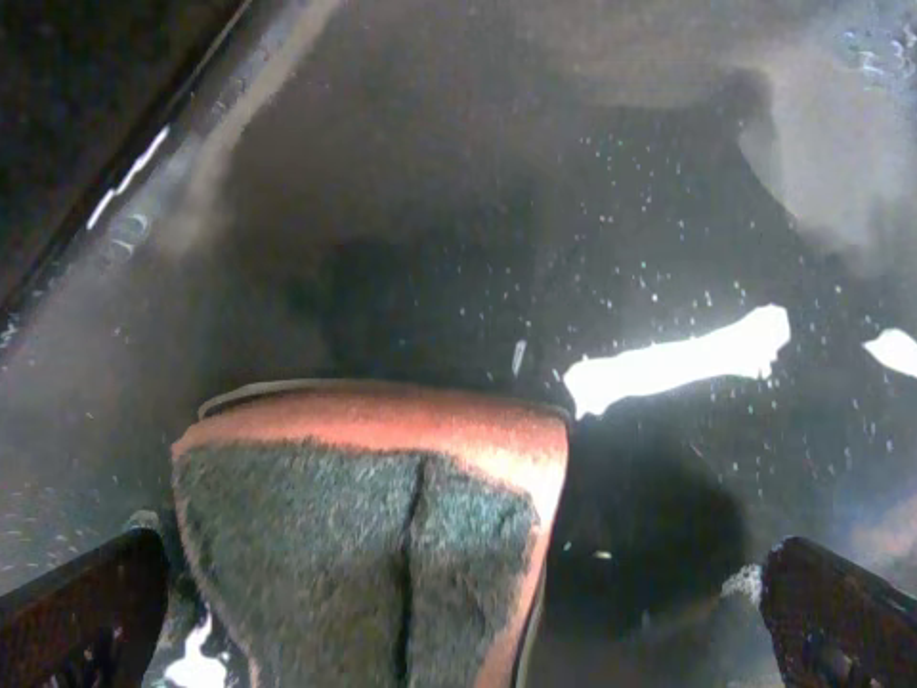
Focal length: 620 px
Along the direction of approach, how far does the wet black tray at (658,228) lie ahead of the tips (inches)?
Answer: 1.0 inches
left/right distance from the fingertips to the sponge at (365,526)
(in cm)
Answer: left: 1.2 centimetres
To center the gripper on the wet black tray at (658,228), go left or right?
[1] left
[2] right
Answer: 2
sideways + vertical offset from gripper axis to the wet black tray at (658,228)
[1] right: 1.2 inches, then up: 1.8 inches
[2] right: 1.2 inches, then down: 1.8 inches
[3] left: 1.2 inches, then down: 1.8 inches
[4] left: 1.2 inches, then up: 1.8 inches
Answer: 1
